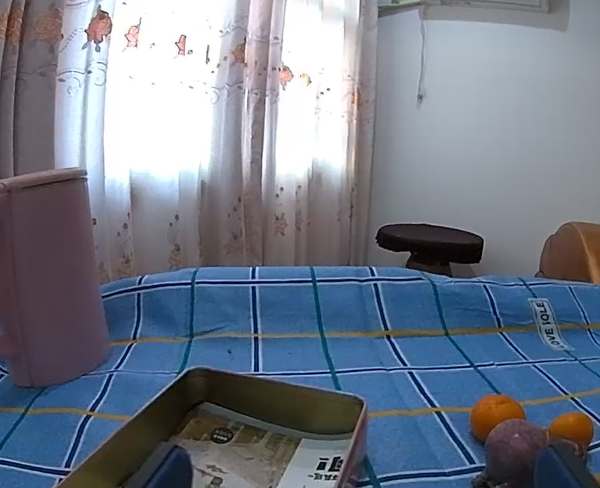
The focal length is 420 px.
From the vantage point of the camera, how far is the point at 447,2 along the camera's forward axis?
2.32m

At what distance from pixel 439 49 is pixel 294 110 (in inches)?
48.52

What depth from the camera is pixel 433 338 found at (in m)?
0.47

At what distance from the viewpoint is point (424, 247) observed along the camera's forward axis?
211.7cm

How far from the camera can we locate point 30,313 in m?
0.35

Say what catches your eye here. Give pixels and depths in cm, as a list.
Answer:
- dark round stool (430, 245): 210.0 cm
- desk (307, 306): 50.0 cm

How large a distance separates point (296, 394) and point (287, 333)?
182mm

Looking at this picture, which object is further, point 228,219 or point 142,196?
point 228,219

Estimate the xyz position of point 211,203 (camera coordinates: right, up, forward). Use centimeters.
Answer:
(-32.8, 15.6, 151.6)

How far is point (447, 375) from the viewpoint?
38.8 cm

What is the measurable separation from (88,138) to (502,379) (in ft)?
3.59

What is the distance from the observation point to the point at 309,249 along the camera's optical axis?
2.25 metres

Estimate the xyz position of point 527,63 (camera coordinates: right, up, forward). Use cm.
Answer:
(134.8, 122.3, 216.6)

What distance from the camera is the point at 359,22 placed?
89.25 inches

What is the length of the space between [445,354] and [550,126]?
236.8 cm

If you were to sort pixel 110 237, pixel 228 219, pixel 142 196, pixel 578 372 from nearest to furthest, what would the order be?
pixel 578 372, pixel 110 237, pixel 142 196, pixel 228 219

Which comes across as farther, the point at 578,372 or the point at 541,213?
the point at 541,213

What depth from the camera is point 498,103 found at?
7.548 feet
